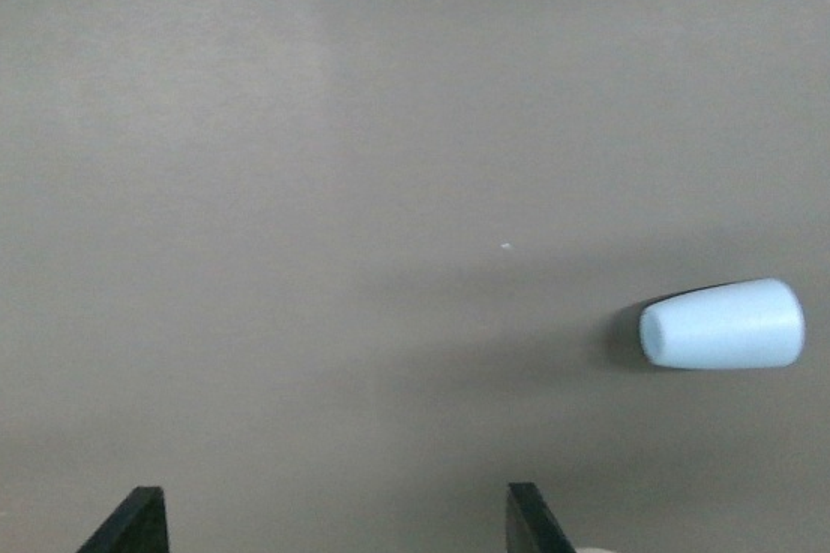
- State the lateral offset of the cup @ (724, 323) with respect to the gripper tips. I need it in metres. Round it.
- 0.30 m to the right
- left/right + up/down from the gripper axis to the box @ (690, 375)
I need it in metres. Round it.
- This photo doesn't show any box.
